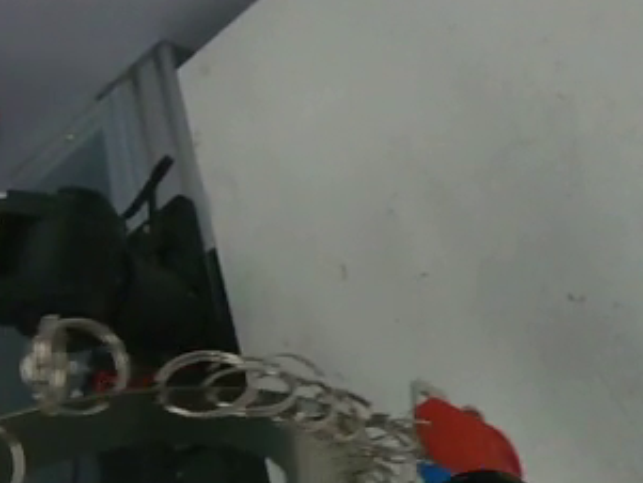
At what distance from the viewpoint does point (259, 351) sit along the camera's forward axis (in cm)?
56.6

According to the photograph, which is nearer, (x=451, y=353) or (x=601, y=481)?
(x=601, y=481)

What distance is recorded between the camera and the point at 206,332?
58.4 centimetres

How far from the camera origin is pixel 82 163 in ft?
2.606

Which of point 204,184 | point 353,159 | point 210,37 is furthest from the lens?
point 210,37

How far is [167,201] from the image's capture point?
0.668 metres

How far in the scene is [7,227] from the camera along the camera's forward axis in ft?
1.680

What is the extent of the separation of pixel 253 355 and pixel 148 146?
24.5 centimetres

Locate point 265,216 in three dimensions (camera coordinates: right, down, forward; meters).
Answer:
(-0.037, -0.018, 0.603)

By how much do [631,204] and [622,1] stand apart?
0.128 meters

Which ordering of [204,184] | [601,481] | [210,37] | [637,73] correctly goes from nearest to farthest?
[601,481] < [637,73] < [204,184] < [210,37]

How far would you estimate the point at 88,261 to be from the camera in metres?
0.510

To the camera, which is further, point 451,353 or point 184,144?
point 184,144

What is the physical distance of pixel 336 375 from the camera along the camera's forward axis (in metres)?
0.515

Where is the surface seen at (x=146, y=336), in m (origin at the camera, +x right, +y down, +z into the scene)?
(-0.107, 0.058, 0.558)

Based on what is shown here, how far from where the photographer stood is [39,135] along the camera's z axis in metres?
0.854

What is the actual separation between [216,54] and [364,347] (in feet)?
1.069

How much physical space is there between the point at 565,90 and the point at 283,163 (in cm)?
22.2

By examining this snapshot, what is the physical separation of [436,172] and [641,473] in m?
0.213

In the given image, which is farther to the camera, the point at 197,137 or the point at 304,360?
the point at 197,137

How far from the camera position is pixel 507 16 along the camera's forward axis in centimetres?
51.2

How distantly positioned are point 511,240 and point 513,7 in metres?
0.156

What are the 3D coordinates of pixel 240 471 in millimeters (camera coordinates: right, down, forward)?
(-45, 133, 521)
